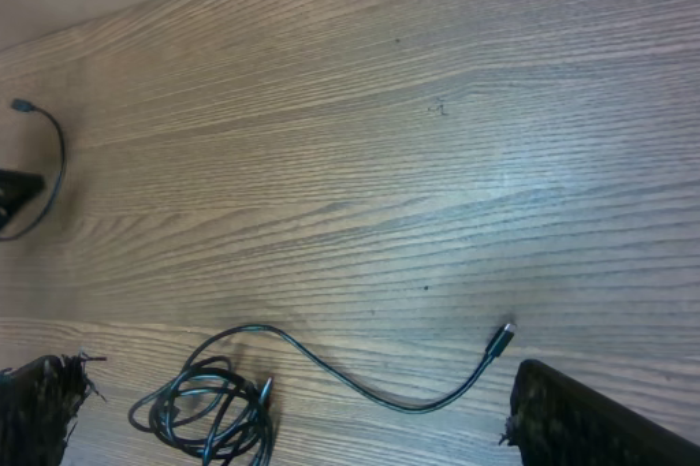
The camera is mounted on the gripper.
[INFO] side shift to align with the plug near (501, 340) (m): right by 0.153
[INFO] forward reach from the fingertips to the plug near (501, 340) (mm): 196
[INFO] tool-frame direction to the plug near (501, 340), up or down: down
